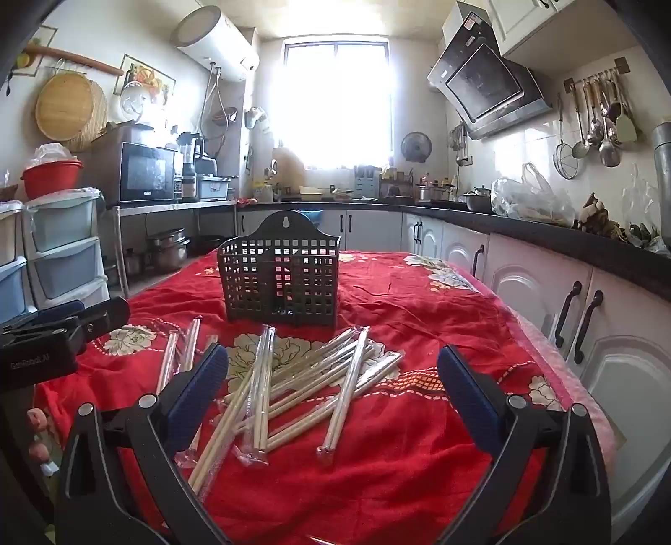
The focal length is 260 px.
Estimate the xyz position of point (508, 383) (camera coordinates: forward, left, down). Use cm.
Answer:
(21.2, -18.8, 11.5)

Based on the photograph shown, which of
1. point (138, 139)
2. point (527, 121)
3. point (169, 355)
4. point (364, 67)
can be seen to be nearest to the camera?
point (169, 355)

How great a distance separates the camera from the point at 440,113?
1999 millimetres

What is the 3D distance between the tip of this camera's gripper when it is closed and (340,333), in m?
0.224

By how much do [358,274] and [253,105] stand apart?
2401mm

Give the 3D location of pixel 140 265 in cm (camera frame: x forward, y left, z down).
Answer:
(108.5, 101.8, -5.8)

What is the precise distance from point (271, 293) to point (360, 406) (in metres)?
0.212

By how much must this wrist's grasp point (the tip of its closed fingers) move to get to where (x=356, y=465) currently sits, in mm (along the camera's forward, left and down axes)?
(16, -15, 97)

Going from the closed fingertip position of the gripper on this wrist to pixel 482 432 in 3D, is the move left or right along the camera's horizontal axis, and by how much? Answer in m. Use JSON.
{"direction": "right", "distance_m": 0.047}

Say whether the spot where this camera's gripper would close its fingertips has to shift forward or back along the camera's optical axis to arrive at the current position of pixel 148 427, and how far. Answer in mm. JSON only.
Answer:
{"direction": "back", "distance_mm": 81}

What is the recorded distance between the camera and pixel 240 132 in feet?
6.293

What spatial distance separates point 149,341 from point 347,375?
0.919 ft

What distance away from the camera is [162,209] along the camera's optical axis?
994 mm

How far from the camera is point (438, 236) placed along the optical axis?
107.6 cm

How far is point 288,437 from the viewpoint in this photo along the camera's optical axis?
0.562 feet

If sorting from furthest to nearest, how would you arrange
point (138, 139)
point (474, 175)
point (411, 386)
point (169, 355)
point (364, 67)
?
point (364, 67)
point (474, 175)
point (138, 139)
point (169, 355)
point (411, 386)

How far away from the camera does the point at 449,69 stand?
1.097 m

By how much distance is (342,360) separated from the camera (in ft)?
0.940

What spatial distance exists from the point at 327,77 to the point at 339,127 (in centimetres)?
63.0

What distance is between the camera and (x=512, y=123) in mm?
978

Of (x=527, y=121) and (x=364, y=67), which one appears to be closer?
(x=527, y=121)

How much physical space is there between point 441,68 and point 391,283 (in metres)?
1.606

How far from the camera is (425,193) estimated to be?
164.8 centimetres

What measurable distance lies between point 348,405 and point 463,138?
2240 mm

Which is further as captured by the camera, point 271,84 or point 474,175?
point 271,84

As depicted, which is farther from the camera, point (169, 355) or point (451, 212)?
point (451, 212)

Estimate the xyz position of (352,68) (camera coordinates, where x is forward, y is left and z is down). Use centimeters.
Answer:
(204.7, -20.6, -218.1)
